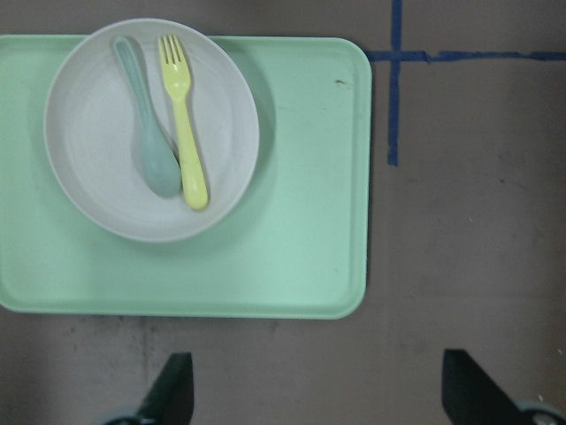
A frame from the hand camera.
Input: In the gripper's frame of reference, is the fork at (175,73) up or down from the jaws' axis, and how much? (Unit: millimetres) No need to be exact.
Output: Moving 164 mm up aligns it.
Input: In the gripper's frame of reference, is the plate at (91,128) up or down from the jaws' axis, and how much? (Unit: millimetres) No need to be exact.
Output: Moving 114 mm up aligns it.
Input: After going 520 mm forward, am I still short of the plate at (91,128)?
Output: No
Input: What's the approach-axis offset to the fork at (175,73) from the fingertips? (Unit: millimetres) No need to be exact.
Output: Approximately 237 mm.
Input: Lateral shift needed to align the end effector with the fork at (175,73)? (Unit: millimetres) No need to be exact.
Output: Should be 115 mm left.
